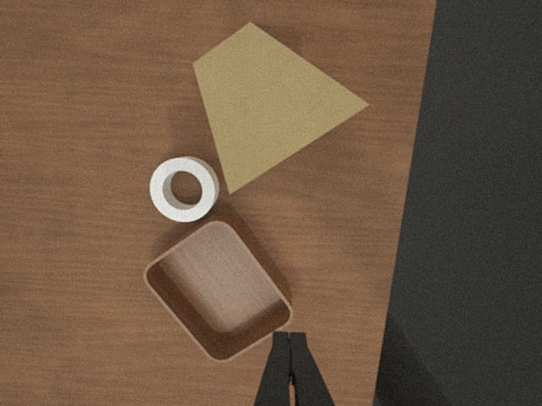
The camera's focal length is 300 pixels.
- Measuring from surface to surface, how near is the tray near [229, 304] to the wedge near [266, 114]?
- Approximately 5cm
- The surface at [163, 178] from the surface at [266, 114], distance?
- Approximately 14cm
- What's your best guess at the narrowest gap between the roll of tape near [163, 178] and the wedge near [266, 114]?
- Approximately 3cm
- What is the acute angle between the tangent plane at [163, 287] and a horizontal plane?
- Approximately 90 degrees
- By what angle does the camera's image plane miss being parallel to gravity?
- Approximately 77 degrees
